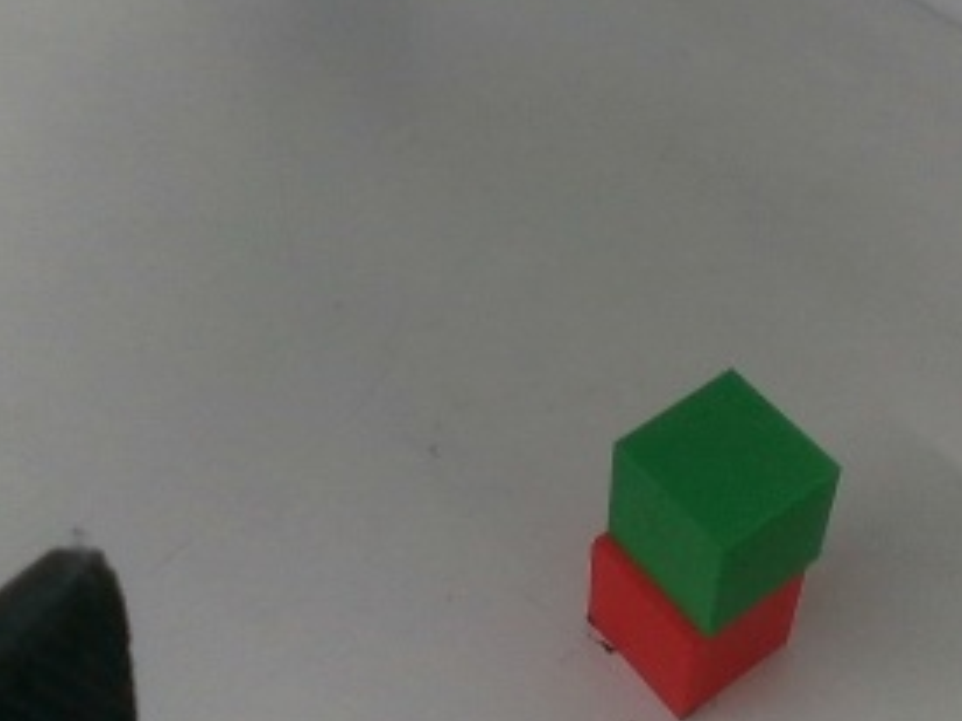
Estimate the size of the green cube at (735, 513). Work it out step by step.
Real size ~ 6.7 cm
Edge pixels: (651, 421), (793, 575)
Size in the image = sqrt((793 - 651)**2 + (575 - 421)**2) = 209 px
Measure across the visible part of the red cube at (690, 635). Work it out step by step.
Real size ~ 6.3 cm
Edge pixels: (589, 615), (771, 652)
Size in the image = sqrt((771 - 589)**2 + (652 - 615)**2) = 186 px
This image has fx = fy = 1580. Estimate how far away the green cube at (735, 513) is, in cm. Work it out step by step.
Depth = focal length * real size / size in the image = 1580 * 6.7 / 209 = 50.7 cm
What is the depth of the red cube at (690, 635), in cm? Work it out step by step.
Depth = focal length * real size / size in the image = 1580 * 6.3 / 186 = 53.5 cm
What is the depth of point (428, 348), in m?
0.633
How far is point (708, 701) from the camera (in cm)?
53.6
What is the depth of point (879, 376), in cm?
62.9
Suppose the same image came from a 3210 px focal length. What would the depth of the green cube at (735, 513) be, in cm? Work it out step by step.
Depth = focal length * real size / size in the image = 3210 * 6.7 / 209 = 102.9 cm
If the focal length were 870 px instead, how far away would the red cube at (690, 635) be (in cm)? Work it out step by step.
Depth = focal length * real size / size in the image = 870 * 6.3 / 186 = 29.5 cm
